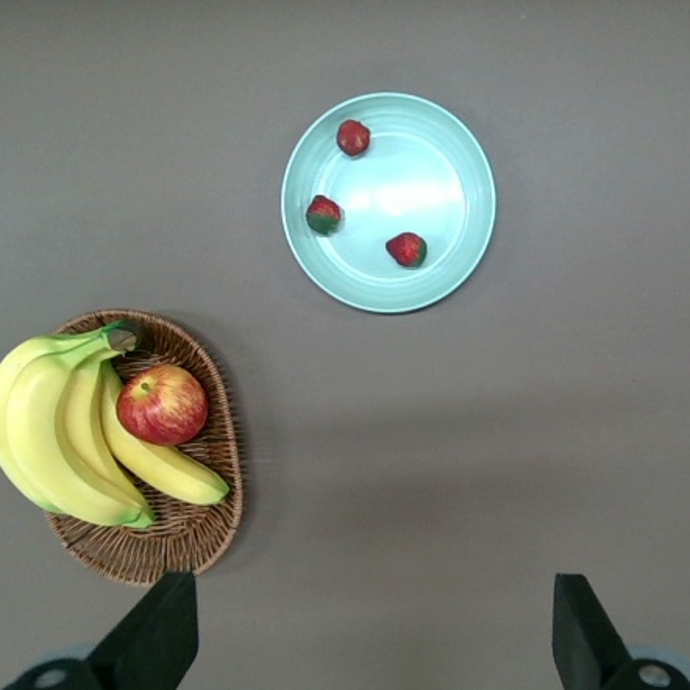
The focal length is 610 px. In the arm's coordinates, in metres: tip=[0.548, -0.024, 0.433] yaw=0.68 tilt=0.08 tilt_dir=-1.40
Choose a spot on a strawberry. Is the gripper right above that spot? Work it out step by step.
Strawberry: at (405, 248)
Spot straight below the gripper: (423, 350)
Gap right in the picture: about -0.014 m
Gap up in the picture: about 0.097 m
Picture right, in the arm's axes = (cos(yaw), sin(yaw)) = (cos(0.68), sin(0.68)) = (0.778, 0.629)
Picture up, in the arm's axes = (-sin(yaw), cos(yaw)) = (-0.629, 0.778)
Move = gap right * picture right + gap up * picture up = -0.014 * (0.778, 0.629) + 0.097 * (-0.629, 0.778) = (-0.072, 0.067) m
Target = tip + move = (0.548, -0.024) + (-0.072, 0.067) = (0.476, 0.043) m
Distance to move = sqrt((-0.072)^2 + 0.067^2) = 0.098 m
Lined up (within 0.02 m)? 0.098 >= 0.02, so no
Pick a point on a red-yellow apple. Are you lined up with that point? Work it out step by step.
Red-yellow apple: at (163, 409)
Spot straight below the gripper: (423, 350)
Gap right in the picture: about -0.231 m
Gap up in the picture: about -0.039 m
Picture right, in the arm's axes = (cos(yaw), sin(yaw)) = (cos(0.68), sin(0.68)) = (0.778, 0.629)
Picture up, in the arm's axes = (-sin(yaw), cos(yaw)) = (-0.629, 0.778)
Move = gap right * picture right + gap up * picture up = -0.231 * (0.778, 0.629) + (-0.039) * (-0.629, 0.778) = (-0.155, -0.176) m
Target = tip + move = (0.548, -0.024) + (-0.155, -0.176) = (0.393, -0.200) m
Distance to move = sqrt((-0.155)^2 + (-0.176)^2) = 0.235 m
Lined up (within 0.02 m)? 0.235 >= 0.02, so no
